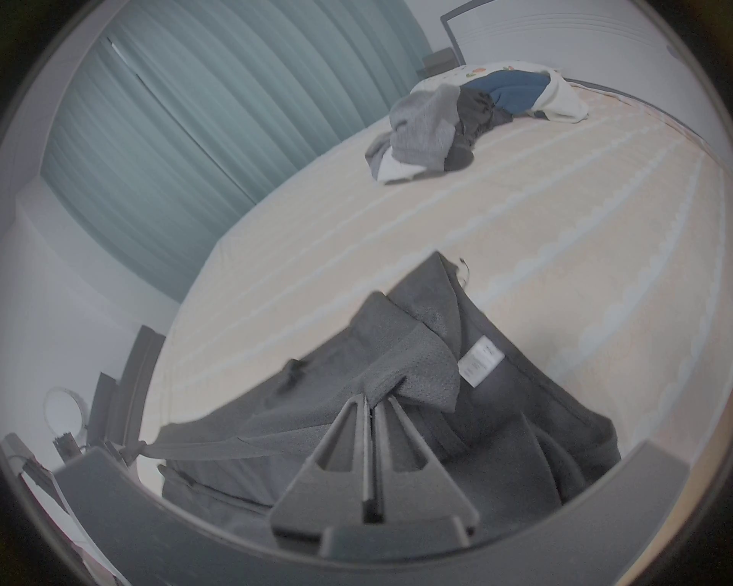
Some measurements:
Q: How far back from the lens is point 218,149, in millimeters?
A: Depth: 973 mm.
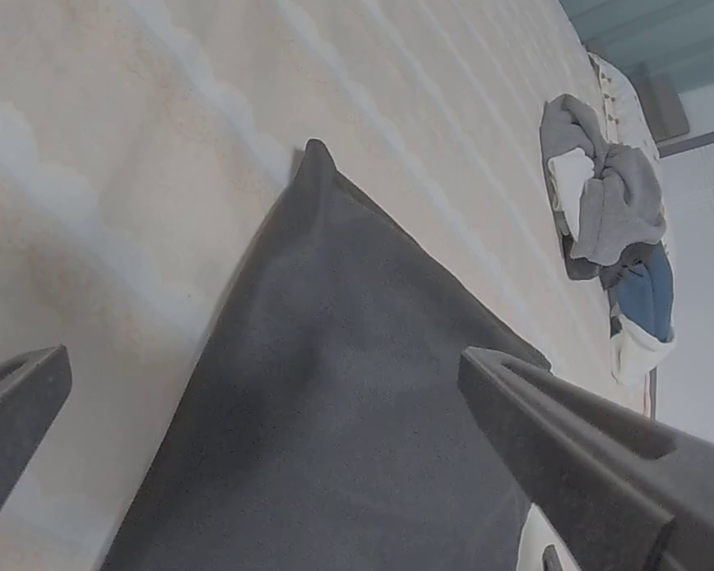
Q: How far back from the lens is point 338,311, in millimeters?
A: Depth: 182 mm.
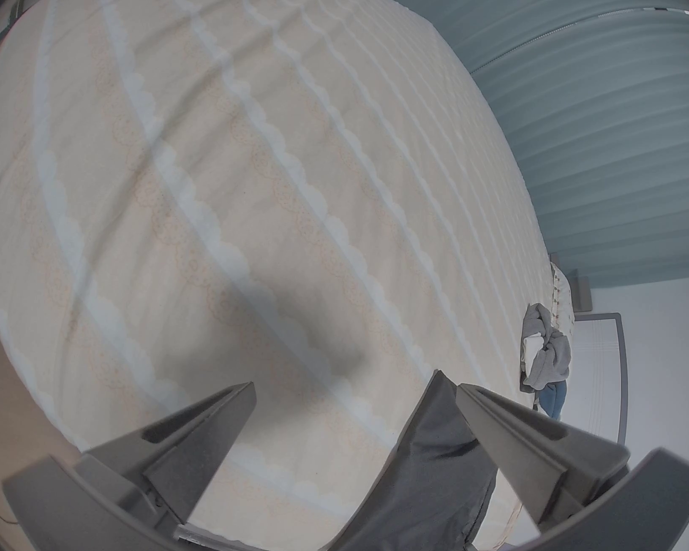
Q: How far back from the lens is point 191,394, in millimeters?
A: Depth: 96 mm.
